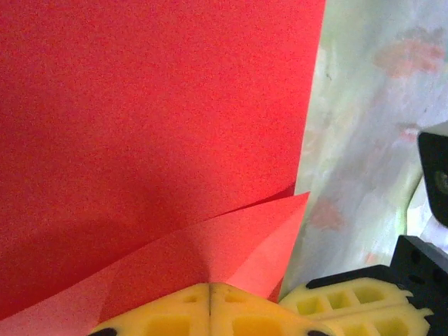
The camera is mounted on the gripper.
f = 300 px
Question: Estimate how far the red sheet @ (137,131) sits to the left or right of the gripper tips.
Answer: Left: 0.015 metres.

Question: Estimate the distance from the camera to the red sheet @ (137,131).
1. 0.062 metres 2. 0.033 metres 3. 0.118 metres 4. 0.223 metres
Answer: 1

